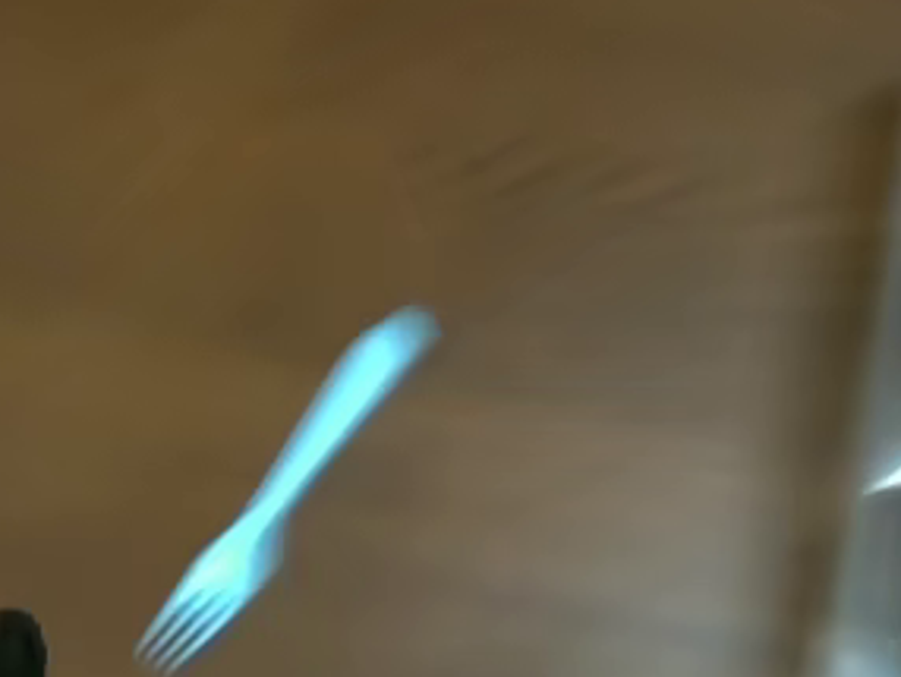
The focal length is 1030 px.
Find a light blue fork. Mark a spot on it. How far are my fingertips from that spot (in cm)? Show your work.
Where the fingertips would meet: at (478, 664), depth: about 9.5 cm
Light blue fork: at (228, 571), depth: about 40.5 cm
Ahead = object depth - fingertip depth = 40.5 - 9.5 = 31.0 cm
Right of the fingertips: about -10.2 cm
Down from the fingertips: about 7.3 cm
Distance = sqrt(ahead^2 + right^2 + down^2) = sqrt(31.0^2 + (-10.2)^2 + 7.3^2) = 33.4 cm
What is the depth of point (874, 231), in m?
0.45
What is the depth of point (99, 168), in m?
0.49
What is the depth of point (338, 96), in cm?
49.7
